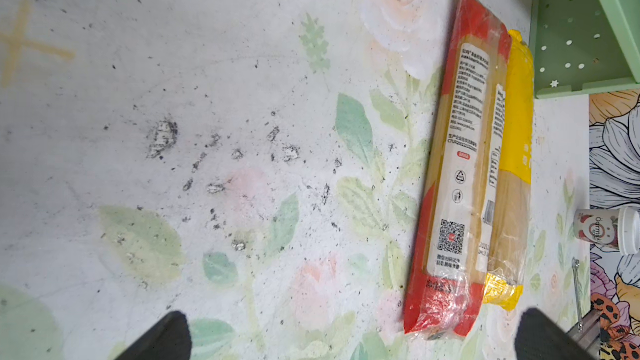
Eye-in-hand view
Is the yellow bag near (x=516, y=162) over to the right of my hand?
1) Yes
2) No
1

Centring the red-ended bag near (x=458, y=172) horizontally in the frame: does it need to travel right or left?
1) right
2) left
2

